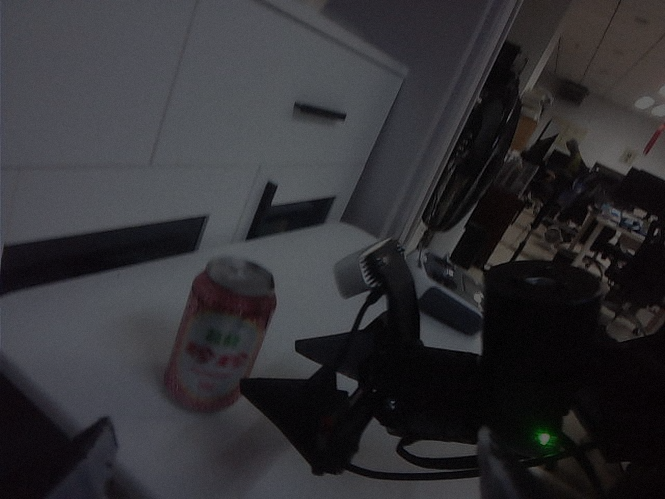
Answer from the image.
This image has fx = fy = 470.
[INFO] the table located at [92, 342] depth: 39.3 cm
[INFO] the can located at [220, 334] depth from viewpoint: 33.5 cm
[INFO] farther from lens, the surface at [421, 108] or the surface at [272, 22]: The surface at [421, 108]
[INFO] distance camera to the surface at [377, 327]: 34.7 cm
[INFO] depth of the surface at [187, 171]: 53.0 cm
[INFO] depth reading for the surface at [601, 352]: 25.4 cm
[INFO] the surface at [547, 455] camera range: 26.3 cm
